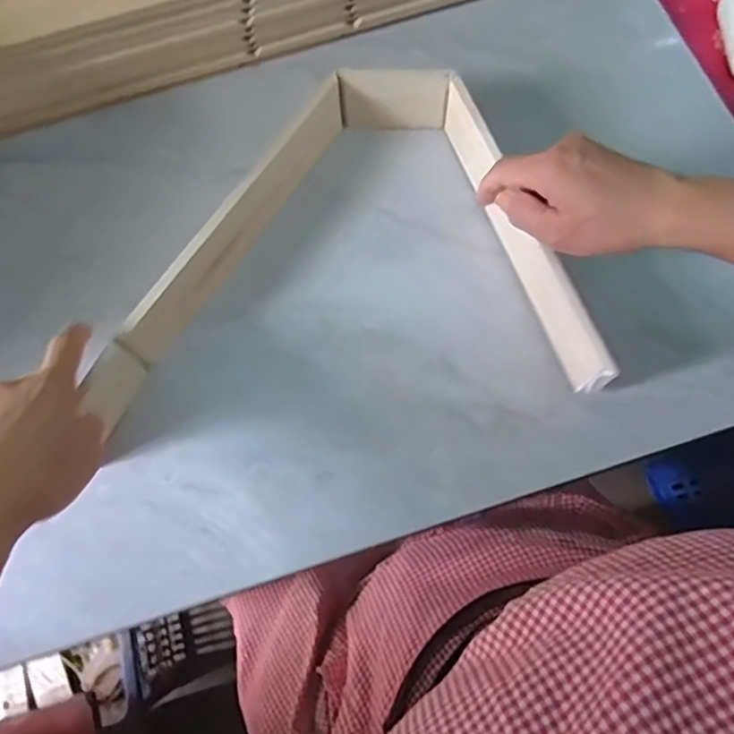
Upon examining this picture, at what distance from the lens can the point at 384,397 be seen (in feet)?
1.469

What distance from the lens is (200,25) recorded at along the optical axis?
50.3 centimetres

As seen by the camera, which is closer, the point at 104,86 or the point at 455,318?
the point at 455,318

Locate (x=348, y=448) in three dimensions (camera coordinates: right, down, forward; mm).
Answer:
(-14, 61, 435)

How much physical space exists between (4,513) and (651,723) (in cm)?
30.4

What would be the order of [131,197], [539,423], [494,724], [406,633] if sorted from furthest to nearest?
1. [131,197]
2. [539,423]
3. [406,633]
4. [494,724]

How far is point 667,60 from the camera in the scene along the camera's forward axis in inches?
21.63

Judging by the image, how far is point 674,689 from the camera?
17.6cm

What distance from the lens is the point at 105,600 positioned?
402 millimetres

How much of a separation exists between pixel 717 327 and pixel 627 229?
0.158 metres

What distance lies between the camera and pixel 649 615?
19.4cm

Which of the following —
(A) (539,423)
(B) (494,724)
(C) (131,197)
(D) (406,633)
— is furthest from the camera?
(C) (131,197)

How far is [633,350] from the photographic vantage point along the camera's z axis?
0.463m

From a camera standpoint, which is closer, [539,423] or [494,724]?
[494,724]

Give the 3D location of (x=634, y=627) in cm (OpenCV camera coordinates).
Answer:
(9.0, 8.7, 19.4)

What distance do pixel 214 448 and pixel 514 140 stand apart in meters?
0.411

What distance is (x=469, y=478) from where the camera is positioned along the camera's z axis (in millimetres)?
428

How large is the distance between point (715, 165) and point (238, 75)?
1.483ft

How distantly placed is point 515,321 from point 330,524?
213 millimetres

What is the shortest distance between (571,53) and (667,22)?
0.104 metres

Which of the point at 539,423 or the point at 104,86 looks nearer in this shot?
the point at 539,423

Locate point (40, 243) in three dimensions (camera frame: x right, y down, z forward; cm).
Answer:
(-27.6, -10.5, 48.9)

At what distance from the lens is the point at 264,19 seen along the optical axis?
0.514 meters
